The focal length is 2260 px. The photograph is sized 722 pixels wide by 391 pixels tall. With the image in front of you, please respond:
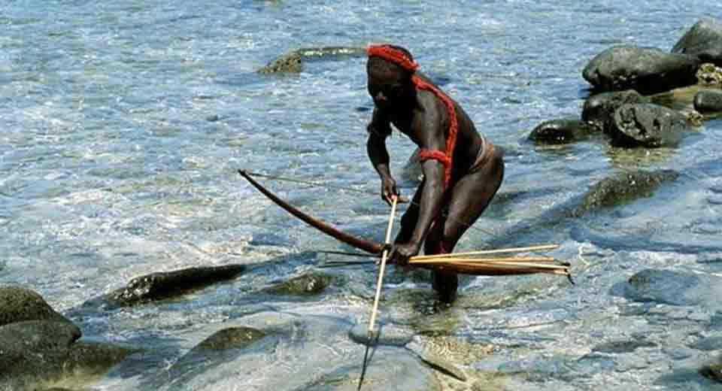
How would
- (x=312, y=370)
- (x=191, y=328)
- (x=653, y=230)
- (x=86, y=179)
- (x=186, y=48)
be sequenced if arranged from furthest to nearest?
(x=186, y=48) > (x=86, y=179) > (x=653, y=230) > (x=191, y=328) > (x=312, y=370)

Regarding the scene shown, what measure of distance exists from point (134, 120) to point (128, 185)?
615 centimetres

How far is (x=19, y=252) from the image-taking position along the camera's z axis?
19453 millimetres

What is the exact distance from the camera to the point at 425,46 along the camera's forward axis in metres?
40.4

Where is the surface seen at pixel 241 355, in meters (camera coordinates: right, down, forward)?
(-0.67, 0.90, 12.70)

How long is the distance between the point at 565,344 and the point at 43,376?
3278 mm

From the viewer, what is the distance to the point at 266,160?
26.0 meters

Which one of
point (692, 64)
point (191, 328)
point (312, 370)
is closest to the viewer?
point (312, 370)

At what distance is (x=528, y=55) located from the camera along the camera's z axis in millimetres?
38969

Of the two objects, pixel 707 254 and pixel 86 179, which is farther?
pixel 86 179

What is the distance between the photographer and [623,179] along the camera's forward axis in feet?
68.5

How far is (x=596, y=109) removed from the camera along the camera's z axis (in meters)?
27.9

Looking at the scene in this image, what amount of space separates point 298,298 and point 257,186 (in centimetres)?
318

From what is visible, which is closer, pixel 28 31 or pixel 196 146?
pixel 196 146

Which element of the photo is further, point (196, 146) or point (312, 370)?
point (196, 146)

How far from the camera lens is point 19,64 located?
3706cm

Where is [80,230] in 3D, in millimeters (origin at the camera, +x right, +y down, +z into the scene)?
(-2546, 318, 20578)

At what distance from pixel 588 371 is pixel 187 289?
190 inches

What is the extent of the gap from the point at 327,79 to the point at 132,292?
62.6ft

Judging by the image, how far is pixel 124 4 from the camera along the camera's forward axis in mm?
48969

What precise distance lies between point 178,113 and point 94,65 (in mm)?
6990

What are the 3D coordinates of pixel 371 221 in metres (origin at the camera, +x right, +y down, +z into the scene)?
(0.09, 0.24, 20.55)

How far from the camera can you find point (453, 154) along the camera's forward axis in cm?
1458
